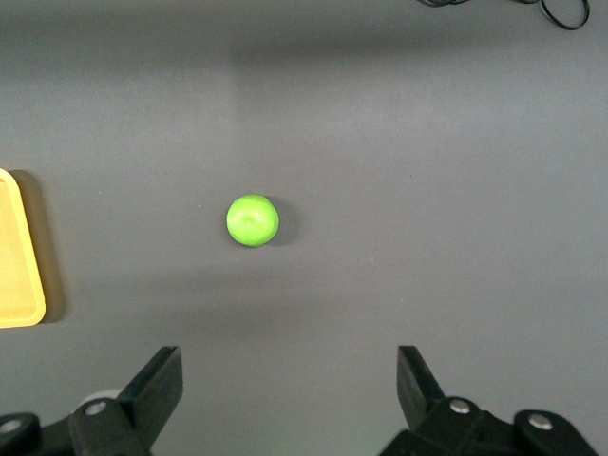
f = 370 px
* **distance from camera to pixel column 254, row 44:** 54.9cm.
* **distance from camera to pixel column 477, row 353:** 62.4cm.
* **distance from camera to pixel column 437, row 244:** 59.3cm.
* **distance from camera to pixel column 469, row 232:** 58.8cm.
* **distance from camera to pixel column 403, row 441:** 8.4cm.
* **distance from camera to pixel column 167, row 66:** 55.9cm.
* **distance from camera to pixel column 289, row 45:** 54.8cm.
